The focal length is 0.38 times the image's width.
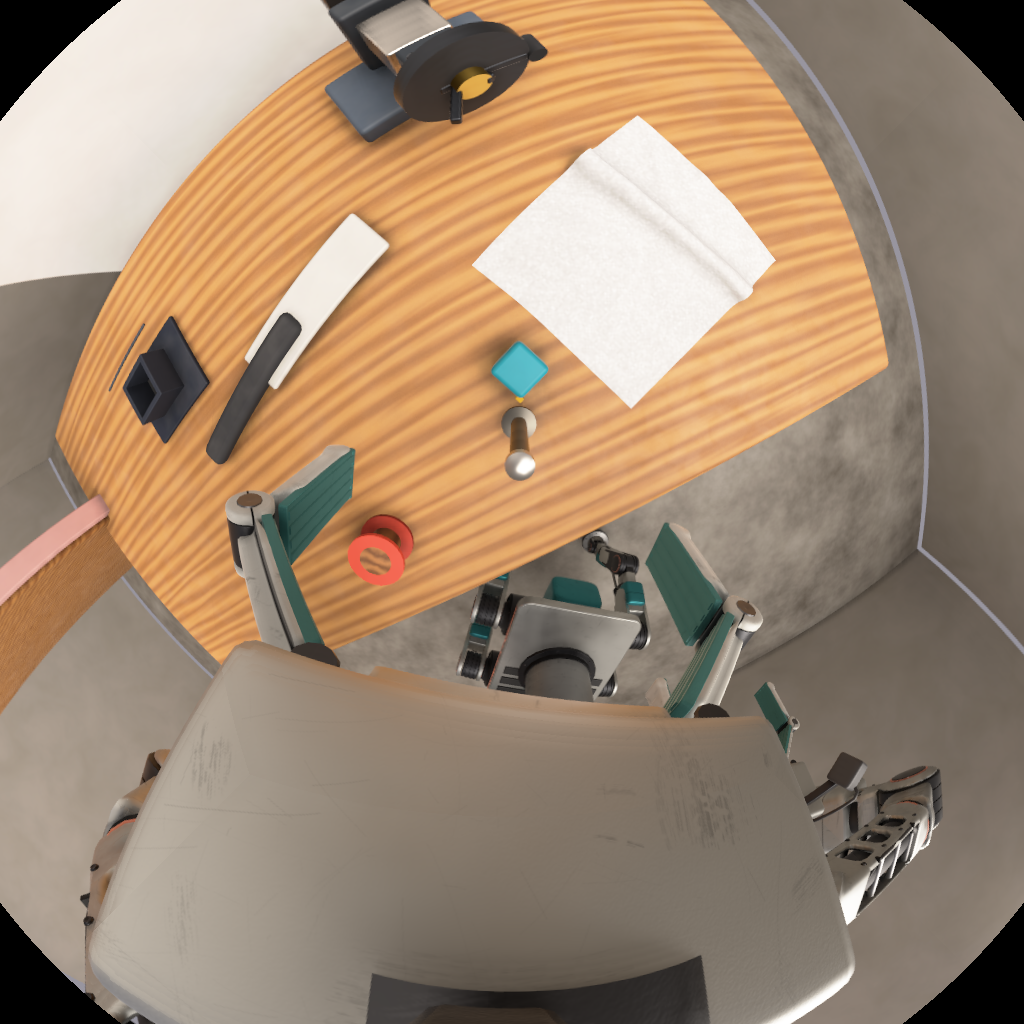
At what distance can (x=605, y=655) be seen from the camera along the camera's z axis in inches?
35.15

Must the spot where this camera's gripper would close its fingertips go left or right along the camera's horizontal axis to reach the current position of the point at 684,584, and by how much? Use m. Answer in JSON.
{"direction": "right", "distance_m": 0.071}

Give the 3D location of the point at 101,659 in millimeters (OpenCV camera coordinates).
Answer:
(-2427, 872, 1238)

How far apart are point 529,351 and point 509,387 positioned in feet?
0.124

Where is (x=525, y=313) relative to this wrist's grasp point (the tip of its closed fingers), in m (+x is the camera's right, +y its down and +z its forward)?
(0.014, -0.191, 0.171)

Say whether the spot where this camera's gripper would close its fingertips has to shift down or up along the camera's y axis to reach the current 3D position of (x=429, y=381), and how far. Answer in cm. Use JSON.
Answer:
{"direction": "up", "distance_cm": 13.1}

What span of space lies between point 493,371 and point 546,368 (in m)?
0.048

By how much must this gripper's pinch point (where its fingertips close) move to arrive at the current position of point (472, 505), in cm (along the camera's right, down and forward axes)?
(-4.4, -0.6, 26.6)

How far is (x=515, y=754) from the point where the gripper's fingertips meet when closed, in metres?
0.133

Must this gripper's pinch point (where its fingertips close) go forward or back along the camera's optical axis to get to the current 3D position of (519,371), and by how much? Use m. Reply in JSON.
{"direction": "forward", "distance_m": 0.160}

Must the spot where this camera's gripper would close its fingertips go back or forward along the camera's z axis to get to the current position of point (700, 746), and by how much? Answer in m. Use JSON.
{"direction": "back", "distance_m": 0.124}

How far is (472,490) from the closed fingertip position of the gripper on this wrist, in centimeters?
26.2

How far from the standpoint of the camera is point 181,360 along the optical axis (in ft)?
1.114

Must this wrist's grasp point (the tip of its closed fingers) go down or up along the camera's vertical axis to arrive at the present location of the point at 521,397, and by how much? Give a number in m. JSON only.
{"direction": "up", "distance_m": 0.103}

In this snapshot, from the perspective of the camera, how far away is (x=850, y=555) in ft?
4.697

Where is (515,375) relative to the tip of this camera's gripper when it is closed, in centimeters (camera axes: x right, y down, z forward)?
(0.4, -12.1, 16.2)

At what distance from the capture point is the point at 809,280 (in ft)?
0.985

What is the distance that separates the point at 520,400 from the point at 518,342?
0.057 metres

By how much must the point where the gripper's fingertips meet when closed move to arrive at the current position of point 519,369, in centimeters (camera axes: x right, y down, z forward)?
(0.8, -12.6, 15.9)

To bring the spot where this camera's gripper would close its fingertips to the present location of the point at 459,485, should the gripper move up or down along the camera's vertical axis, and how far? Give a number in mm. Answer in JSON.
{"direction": "up", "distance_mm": 28}
